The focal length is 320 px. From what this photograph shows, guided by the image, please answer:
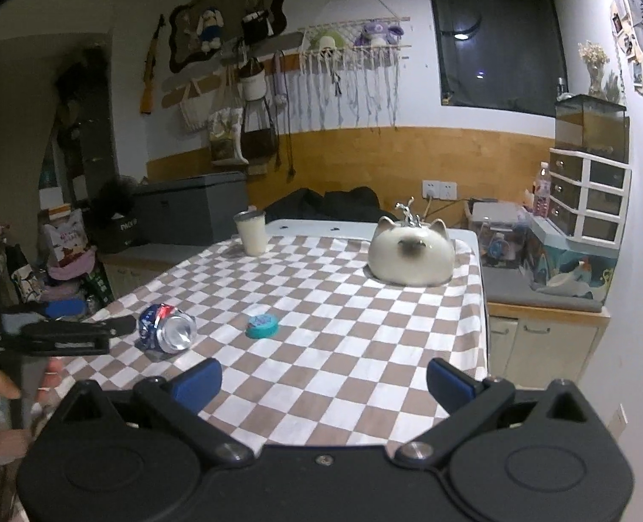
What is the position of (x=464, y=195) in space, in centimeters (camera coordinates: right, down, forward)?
(69.2, -32.9, 140.6)

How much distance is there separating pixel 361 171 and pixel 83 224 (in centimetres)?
196.6

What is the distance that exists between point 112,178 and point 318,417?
7.772 feet

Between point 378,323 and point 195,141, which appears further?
point 195,141

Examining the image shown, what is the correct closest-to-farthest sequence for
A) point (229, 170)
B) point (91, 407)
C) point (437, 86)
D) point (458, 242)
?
1. point (91, 407)
2. point (458, 242)
3. point (437, 86)
4. point (229, 170)

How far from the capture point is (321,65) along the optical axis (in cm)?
142.5

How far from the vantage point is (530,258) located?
982 millimetres

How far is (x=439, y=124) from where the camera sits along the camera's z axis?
1.351 m

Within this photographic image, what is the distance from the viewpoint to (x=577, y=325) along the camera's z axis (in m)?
0.831

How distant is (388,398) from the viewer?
328 millimetres

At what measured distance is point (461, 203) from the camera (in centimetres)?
142.4

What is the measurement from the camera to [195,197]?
157.8cm

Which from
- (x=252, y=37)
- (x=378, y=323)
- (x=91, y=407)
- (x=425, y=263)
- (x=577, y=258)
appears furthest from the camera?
(x=252, y=37)

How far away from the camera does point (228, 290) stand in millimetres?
634

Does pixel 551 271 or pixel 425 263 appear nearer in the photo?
pixel 425 263

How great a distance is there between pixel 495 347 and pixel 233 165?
5.497 ft

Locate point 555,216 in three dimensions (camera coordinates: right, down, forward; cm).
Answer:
(85.4, -17.9, 91.8)

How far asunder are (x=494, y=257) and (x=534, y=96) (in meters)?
0.881

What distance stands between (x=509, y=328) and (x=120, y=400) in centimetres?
114.3

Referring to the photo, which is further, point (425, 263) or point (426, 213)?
point (426, 213)

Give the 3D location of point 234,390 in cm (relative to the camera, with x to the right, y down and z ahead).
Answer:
(-10.8, 15.9, 35.6)

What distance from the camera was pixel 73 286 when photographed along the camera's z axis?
1731mm

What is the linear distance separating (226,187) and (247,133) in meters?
0.342
